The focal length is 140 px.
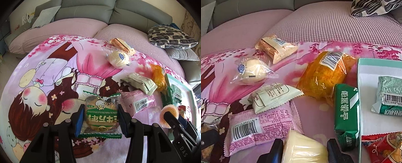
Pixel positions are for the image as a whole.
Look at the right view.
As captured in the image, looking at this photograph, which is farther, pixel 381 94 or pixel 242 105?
pixel 242 105

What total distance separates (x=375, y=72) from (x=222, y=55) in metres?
0.427

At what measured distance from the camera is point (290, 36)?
421 mm

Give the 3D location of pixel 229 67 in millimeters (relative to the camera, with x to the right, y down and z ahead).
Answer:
(-179, -41, 328)

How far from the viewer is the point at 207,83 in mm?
291

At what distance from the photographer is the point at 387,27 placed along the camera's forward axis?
35.1cm

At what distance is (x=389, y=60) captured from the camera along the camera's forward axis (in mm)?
204

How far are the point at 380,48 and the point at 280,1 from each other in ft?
2.589

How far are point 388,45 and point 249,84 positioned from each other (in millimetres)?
325

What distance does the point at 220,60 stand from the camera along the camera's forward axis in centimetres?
38.4

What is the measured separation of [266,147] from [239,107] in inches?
3.71

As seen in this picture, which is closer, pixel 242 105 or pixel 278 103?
pixel 278 103

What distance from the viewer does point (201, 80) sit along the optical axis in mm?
313

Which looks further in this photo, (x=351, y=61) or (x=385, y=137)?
(x=351, y=61)

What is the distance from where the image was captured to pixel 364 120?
0.535ft

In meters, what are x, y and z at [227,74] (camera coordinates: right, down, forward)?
(-0.174, -0.021, 0.304)

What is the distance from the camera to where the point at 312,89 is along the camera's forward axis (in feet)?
0.607
